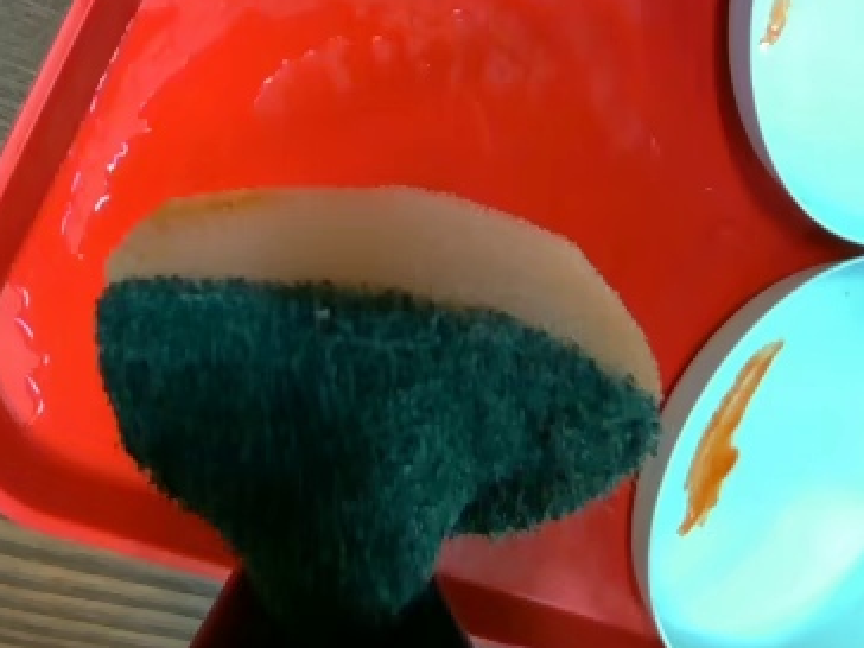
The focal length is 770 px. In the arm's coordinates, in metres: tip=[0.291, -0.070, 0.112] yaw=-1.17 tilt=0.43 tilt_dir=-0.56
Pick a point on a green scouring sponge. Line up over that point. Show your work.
Green scouring sponge: pixel (366, 423)
Where the gripper would land: (173, 314)
Gap right in the picture ≈ -0.005 m (measured parallel to the ground, though from here the point appears right of the landing spot)
Gap up in the picture ≈ 0.027 m (measured parallel to the ground, though from here the point appears below the landing spot)
Picture right, in the arm's axes = (cos(yaw), sin(yaw)) = (cos(-1.17), sin(-1.17)) = (0.390, -0.921)
Picture up, in the arm's axes = (-sin(yaw), cos(yaw)) = (0.921, 0.390)
Move = gap right × picture right + gap up × picture up = -0.005 × (0.390, -0.921) + 0.027 × (0.921, 0.390) = (0.023, 0.015) m
New position = tip + move = (0.291, -0.070) + (0.023, 0.015) = (0.314, -0.055) m
Distance to move = √(0.023² + 0.015²) = 0.027 m
Lined up already (within 0.02 m)? 0.027 ≥ 0.02, so no
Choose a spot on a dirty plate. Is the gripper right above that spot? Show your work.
Dirty plate: pixel (793, 551)
Where the gripper would land: (173, 314)
Gap right in the picture ≈ 0.257 m
Gap up in the picture ≈ -0.125 m
Picture right, in the arm's axes = (cos(yaw), sin(yaw)) = (cos(-1.17), sin(-1.17)) = (0.390, -0.921)
Picture up, in the arm's axes = (-sin(yaw), cos(yaw)) = (0.921, 0.390)
Move = gap right × picture right + gap up × picture up = 0.257 × (0.390, -0.921) + (-0.125) × (0.921, 0.390) = (-0.015, -0.285) m
New position = tip + move = (0.291, -0.070) + (-0.015, -0.285) = (0.276, -0.355) m
Distance to move = √((-0.015)² + (-0.285)²) = 0.285 m
Lined up (within 0.02 m)? 0.285 ≥ 0.02, so no
